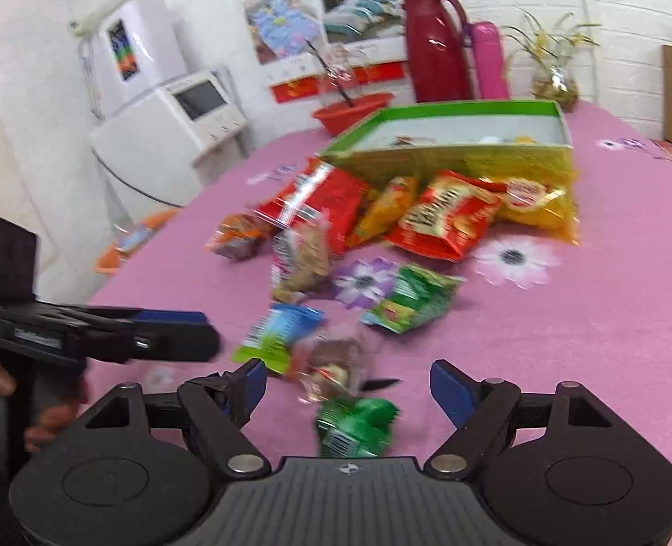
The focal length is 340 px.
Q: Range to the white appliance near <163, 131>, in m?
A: That's 0.750 meters.
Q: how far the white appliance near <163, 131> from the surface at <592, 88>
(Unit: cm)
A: It's about 106.3 centimeters.
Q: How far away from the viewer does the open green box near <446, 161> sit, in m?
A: The depth is 0.310 meters.
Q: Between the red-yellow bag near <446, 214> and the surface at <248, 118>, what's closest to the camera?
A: The red-yellow bag near <446, 214> is closer to the camera.
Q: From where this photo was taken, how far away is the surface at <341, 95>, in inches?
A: The surface at <341, 95> sits about 27.6 inches away.
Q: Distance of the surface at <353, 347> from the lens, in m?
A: Approximately 0.194 meters.
